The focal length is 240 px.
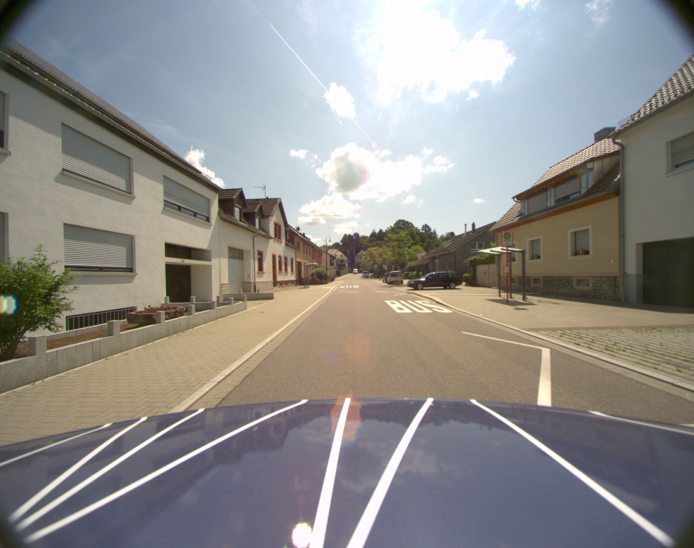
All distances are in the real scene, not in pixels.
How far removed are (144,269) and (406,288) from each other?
16.0 meters

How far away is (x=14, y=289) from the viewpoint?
3987 mm

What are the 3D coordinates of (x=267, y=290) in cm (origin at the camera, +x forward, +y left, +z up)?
(2161, 717, -120)

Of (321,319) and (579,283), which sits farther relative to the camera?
(579,283)

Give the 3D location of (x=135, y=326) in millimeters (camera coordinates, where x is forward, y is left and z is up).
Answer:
(6552, 5726, -1335)

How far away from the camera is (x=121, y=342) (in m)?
4.77

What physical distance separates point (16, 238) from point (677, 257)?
67.5 feet

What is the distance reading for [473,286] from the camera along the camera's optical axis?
17605mm

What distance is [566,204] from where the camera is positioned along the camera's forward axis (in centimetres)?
1307

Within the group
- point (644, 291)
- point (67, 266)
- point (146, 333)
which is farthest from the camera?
point (644, 291)

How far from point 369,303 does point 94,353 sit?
916cm

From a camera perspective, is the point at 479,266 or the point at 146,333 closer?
the point at 146,333

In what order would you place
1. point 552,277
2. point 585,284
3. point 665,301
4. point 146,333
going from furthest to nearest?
1. point 552,277
2. point 585,284
3. point 665,301
4. point 146,333

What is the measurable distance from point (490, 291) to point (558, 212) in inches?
226

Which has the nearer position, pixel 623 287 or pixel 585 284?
pixel 623 287

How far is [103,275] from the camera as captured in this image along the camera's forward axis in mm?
8010

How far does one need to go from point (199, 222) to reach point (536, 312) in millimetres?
15215

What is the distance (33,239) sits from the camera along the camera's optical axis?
6272 millimetres

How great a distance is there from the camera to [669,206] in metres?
9.05

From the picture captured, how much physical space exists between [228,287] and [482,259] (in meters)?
21.3

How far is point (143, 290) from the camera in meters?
9.36

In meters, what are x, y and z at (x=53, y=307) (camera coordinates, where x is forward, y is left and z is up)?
(4.61, 5.58, -0.58)

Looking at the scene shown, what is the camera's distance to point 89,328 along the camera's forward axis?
7.79 m
